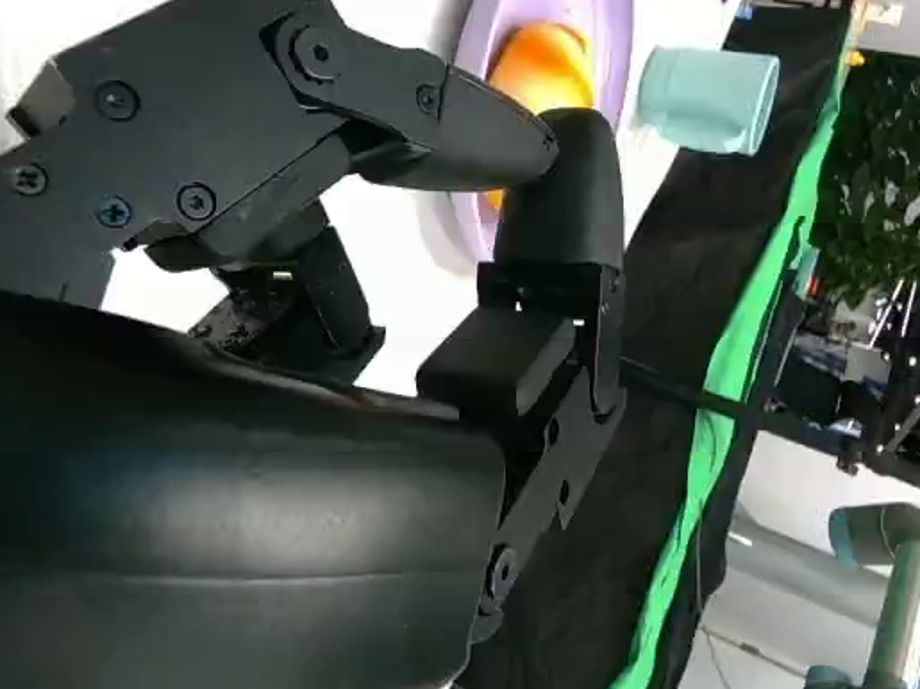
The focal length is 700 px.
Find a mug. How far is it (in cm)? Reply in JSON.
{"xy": [710, 99], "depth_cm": 53.1}
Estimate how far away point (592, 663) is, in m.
0.818
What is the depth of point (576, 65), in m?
0.324
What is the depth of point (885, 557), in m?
1.283
